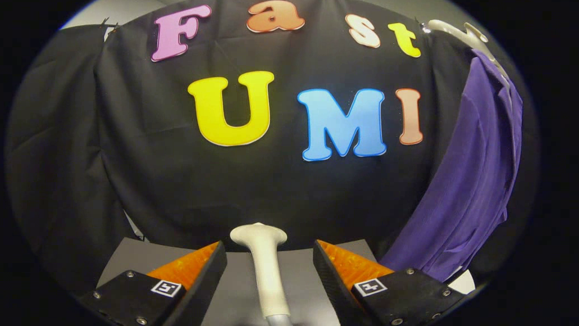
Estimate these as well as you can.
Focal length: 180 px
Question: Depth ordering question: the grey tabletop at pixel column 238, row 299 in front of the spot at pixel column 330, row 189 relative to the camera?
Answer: yep

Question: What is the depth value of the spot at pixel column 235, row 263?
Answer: Roughly 0.270 metres.

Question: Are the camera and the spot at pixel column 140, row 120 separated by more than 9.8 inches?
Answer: yep

